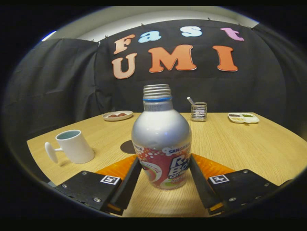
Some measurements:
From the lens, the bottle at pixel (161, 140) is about 3.8 inches away.
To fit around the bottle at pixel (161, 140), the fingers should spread 2.4 inches.
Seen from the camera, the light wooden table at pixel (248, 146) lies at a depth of 10.2 inches.
